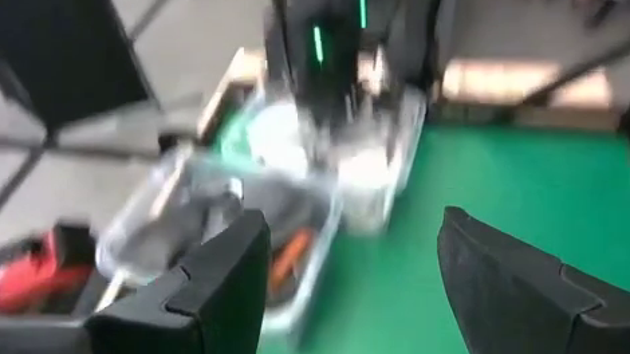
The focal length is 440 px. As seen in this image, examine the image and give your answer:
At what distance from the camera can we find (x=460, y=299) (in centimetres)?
9.2

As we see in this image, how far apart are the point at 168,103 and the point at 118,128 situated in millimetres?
263

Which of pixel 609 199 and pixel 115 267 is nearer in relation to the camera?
pixel 115 267

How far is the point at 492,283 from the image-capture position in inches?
3.08

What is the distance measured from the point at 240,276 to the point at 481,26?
2625 millimetres

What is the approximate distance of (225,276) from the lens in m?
0.07

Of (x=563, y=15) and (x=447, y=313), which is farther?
(x=563, y=15)

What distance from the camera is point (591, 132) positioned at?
0.74 m

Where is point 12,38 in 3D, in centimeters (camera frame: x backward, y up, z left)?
(-165.7, 54.5, 119.0)

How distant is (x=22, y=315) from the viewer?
1241 mm

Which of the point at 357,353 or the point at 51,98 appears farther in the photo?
the point at 51,98

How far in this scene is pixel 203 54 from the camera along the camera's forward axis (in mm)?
2405

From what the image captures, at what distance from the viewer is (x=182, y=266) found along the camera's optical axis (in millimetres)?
74

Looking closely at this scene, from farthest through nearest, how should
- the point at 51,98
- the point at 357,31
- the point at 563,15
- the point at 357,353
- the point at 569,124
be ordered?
the point at 563,15 → the point at 51,98 → the point at 569,124 → the point at 357,353 → the point at 357,31

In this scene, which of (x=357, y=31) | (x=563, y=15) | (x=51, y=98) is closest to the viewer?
(x=357, y=31)

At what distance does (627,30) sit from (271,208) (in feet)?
8.34

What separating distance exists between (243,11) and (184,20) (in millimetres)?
372

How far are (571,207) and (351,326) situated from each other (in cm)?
37.8

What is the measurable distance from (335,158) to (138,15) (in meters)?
2.67

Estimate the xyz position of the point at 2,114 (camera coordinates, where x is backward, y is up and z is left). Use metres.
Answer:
(-2.262, 0.332, 1.667)

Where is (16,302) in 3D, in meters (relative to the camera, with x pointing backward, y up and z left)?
(-1.200, -0.346, 0.825)

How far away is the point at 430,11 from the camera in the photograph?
0.64 metres

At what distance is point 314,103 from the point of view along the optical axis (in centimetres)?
46.9
